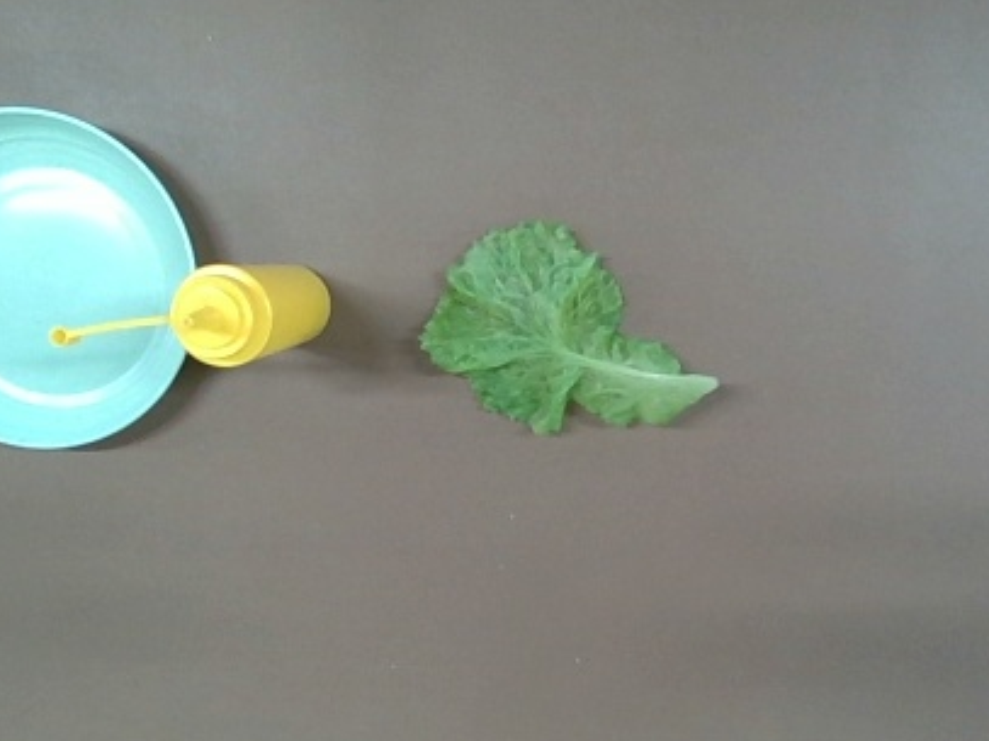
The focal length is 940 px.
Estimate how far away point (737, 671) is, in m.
0.617
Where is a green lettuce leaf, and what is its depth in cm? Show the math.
Position in the image: (526, 319)
Opposite edges: (465, 256), (626, 424)
Size in the image = √((626 - 465)² + (424 - 256)²) = 233 px
True size ≈ 14.0 cm
Depth = focal length · true size / size in the image = 940 · 14.0 / 233 = 56.5 cm
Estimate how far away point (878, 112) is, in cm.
55.3
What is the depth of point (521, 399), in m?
0.582
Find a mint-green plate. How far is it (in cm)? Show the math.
Position in the image: (18, 222)
Opposite edges: (8, 442), (43, 111)
Size in the image = √((43 - 8)² + (442 - 111)²) = 333 px
True size ≈ 20.0 cm
Depth = focal length · true size / size in the image = 940 · 20.0 / 333 = 56.5 cm
